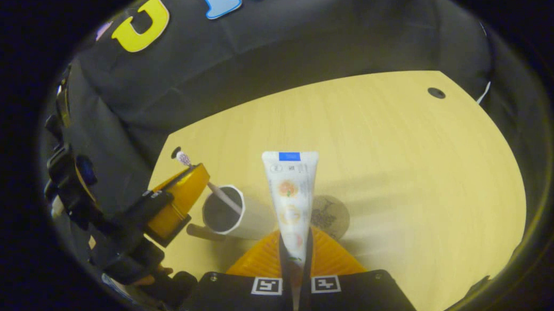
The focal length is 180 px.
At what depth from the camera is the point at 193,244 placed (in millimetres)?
308

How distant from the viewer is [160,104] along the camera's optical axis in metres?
0.603

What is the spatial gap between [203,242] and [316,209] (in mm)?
257

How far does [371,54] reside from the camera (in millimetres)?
376

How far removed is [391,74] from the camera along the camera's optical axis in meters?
0.410

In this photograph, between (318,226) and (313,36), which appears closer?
(318,226)

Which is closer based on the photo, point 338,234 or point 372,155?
point 338,234

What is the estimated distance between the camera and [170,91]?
553 millimetres

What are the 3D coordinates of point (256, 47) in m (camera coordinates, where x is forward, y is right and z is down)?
(0.412, -0.071, -0.367)

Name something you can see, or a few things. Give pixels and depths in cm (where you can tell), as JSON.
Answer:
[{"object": "pale yellow wooden desktop", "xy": [390, 147], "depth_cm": 27.4}, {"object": "wooden handle", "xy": [201, 231]}, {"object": "round brown cork coaster", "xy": [330, 215], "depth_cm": 24.2}]

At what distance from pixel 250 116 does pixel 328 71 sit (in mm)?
299

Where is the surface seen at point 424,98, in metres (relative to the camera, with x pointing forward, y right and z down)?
(0.303, 0.385, -0.183)

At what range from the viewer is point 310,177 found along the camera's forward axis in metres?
0.113

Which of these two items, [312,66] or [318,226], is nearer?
[318,226]

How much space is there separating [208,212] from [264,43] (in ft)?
1.647

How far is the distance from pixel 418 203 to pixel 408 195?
2.6 centimetres

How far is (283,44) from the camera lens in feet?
1.311

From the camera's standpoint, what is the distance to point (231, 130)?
1.709 feet
